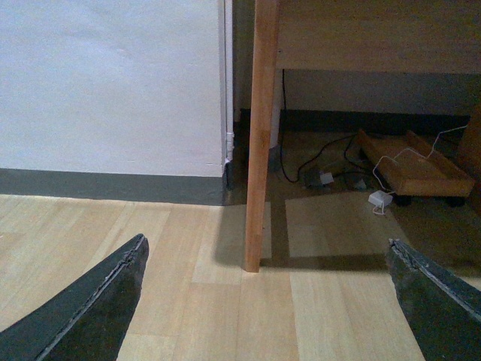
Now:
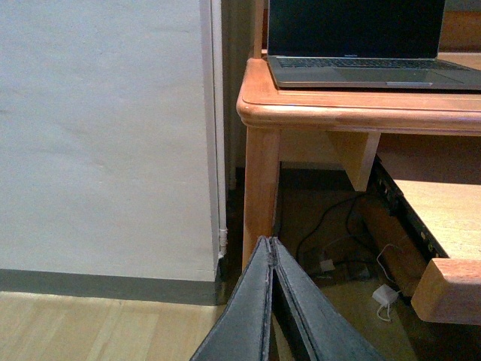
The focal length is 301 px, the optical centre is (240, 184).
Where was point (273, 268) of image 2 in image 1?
on the gripper
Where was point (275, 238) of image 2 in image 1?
on the gripper
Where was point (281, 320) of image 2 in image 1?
on the gripper
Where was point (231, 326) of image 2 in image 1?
on the gripper
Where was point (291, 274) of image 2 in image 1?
on the gripper
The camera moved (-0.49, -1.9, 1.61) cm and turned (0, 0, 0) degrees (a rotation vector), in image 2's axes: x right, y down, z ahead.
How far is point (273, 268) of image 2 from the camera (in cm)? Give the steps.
Same point in image 1: it moves with the camera, so can't triangulate
Depth by eye ~ 8.2 cm
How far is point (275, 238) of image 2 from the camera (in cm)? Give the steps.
Same point in image 1: it moves with the camera, so can't triangulate
Depth by eye ~ 9.7 cm
